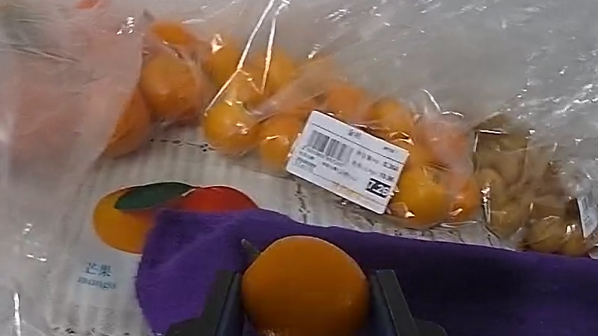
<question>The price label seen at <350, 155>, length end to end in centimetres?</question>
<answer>approximately 5.9 cm</answer>
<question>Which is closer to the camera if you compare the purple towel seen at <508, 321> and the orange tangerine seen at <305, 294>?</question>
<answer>the orange tangerine</answer>
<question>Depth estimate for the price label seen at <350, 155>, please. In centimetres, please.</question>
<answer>approximately 24.6 cm</answer>
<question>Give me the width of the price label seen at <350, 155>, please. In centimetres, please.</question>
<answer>approximately 3.8 cm</answer>
